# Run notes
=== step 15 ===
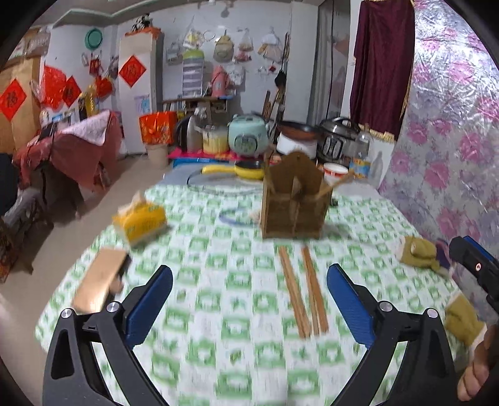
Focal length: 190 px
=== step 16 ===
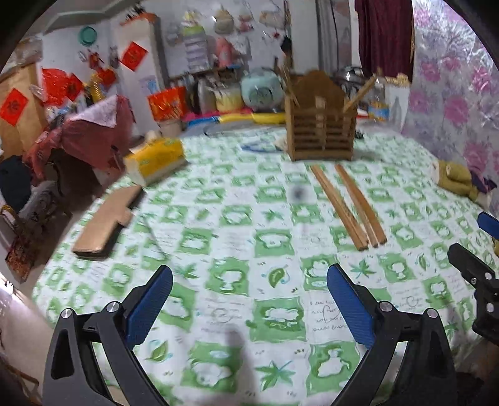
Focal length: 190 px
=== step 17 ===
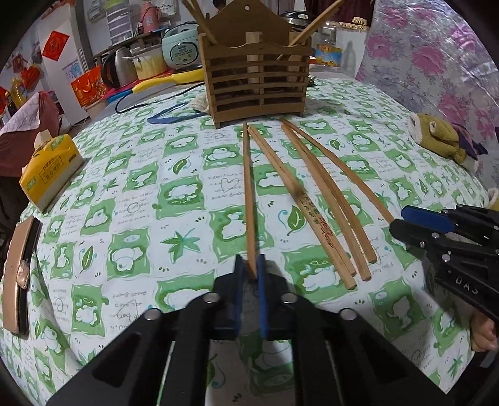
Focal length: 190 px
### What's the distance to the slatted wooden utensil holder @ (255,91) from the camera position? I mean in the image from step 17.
Around 22.4 centimetres.

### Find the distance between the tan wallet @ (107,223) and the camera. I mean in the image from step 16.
Around 23.4 centimetres.

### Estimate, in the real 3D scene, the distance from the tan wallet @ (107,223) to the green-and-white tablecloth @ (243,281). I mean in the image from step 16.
Around 22.4 centimetres.

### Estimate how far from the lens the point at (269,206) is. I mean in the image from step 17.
Around 15.7 centimetres.

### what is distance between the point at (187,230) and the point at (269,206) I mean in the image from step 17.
Around 6.8 centimetres.

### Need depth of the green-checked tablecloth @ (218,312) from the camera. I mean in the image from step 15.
Around 27.4 centimetres.

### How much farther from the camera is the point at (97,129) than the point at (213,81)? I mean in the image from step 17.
Around 13.0 centimetres.

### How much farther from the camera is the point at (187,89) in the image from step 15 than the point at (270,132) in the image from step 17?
152.8 centimetres.

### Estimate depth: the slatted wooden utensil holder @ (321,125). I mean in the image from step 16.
Around 33.6 centimetres.

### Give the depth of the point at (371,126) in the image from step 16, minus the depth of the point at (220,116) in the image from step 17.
41.1 centimetres.

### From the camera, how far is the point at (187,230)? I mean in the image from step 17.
Around 14.4 centimetres.

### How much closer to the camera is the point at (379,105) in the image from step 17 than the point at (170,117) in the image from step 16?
140.5 centimetres.

